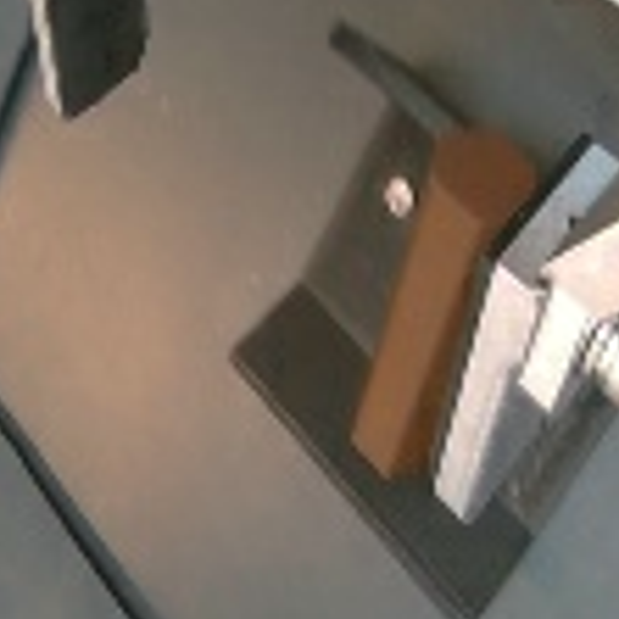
the point at (231, 532)–the fixture at pixel (320, 381) distance (mm): 81
the point at (13, 381)–the point at (521, 504) distance (mm): 258
the point at (75, 510)–the point at (337, 599) distance (mm): 145
the point at (404, 80)–the point at (387, 142) distance (mm): 58
measured depth of the point at (75, 510) (mm): 428
sensor-to-point at (231, 532) distance (mm): 387
